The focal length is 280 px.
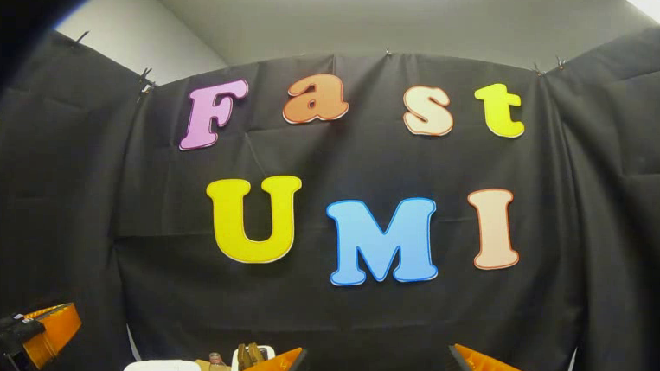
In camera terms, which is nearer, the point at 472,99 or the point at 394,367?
the point at 394,367

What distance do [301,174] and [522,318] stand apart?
37.44 inches

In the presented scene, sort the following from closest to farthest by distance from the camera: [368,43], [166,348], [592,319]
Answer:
1. [592,319]
2. [166,348]
3. [368,43]

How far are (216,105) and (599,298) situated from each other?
5.166ft

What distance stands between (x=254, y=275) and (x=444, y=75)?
1.105 metres

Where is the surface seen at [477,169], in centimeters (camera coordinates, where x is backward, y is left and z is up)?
(-87.2, -50.5, 8.0)

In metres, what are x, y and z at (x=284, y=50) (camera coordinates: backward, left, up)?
(-2.357, 0.486, 1.477)

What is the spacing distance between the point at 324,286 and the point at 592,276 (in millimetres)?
912

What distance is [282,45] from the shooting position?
2350 millimetres

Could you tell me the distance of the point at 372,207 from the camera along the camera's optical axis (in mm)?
862

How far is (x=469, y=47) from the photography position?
1.955 meters

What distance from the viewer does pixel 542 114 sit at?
0.899 metres

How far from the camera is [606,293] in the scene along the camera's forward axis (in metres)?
0.475

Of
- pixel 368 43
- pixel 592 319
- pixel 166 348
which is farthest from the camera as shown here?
pixel 368 43

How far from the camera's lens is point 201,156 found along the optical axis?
94.1 cm

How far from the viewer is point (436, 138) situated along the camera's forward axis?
35.97 inches

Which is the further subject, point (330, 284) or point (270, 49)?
point (270, 49)

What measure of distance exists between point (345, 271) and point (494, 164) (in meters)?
0.672

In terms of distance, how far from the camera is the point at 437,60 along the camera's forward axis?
3.373 ft

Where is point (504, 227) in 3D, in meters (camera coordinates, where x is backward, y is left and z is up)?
(-0.798, -0.587, -0.139)

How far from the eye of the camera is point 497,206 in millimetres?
821

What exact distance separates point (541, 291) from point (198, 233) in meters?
1.228
